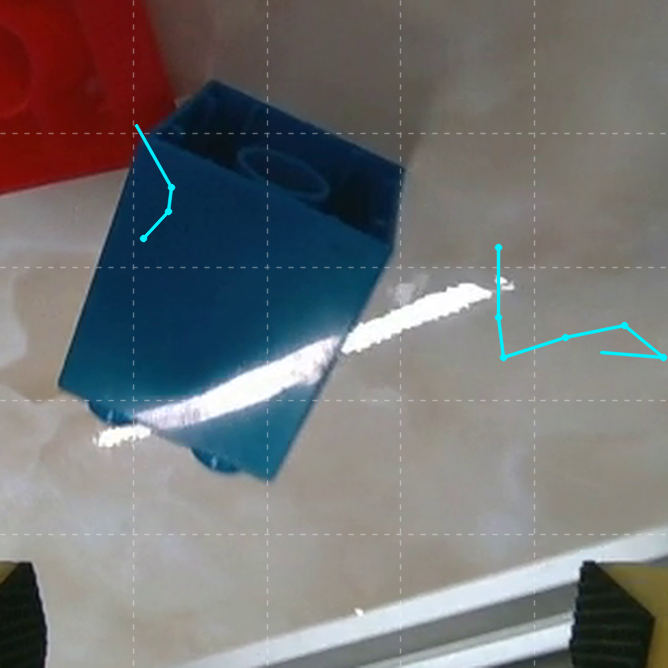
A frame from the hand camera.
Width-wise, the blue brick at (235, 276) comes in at 3.1 centimeters.
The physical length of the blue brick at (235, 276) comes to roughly 4.8 centimeters.
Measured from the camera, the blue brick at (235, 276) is 10.1 centimeters away.
